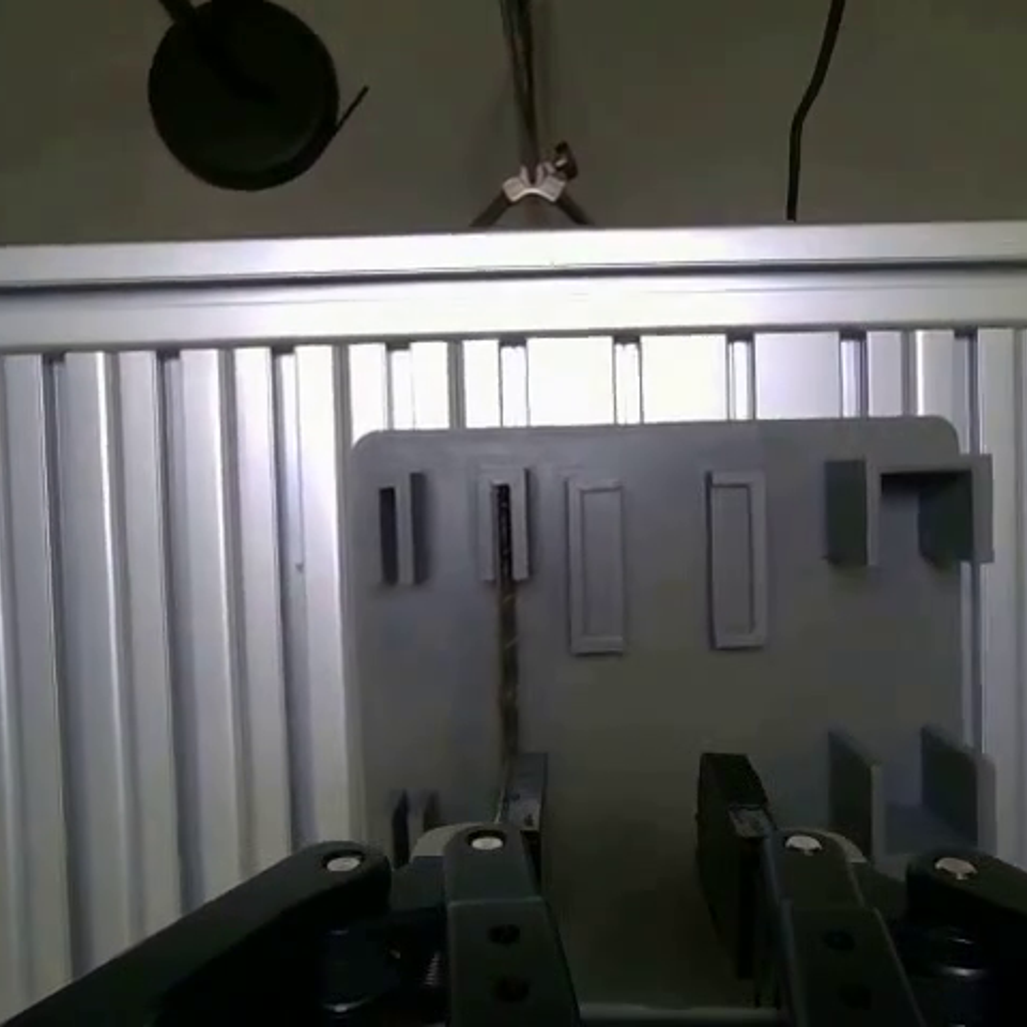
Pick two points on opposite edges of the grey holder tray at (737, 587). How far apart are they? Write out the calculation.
True size ≈ 20.8 cm
Opposite edges: (353, 722), (958, 708)
Size in the image = √((958 − 353)² + (722 − 708)²) = 605 px
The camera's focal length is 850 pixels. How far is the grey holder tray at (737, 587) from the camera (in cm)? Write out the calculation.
Depth = focal length × true size / size in the image = 850 × 20.8 / 605 = 29.2 cm
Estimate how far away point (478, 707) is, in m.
0.29
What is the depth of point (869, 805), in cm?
25.7
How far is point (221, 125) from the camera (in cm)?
103.1
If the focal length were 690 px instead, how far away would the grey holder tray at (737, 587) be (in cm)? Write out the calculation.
Depth = focal length × true size / size in the image = 690 × 20.8 / 605 = 23.7 cm
